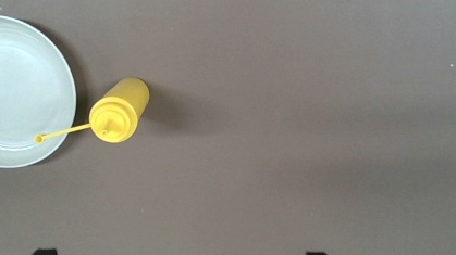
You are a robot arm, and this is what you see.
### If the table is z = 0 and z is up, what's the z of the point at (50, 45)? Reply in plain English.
It's 25mm up.

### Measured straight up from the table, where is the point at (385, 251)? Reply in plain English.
It's 0mm up.

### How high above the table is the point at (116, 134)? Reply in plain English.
Its height is 149mm.

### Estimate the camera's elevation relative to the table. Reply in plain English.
It's 543mm up.

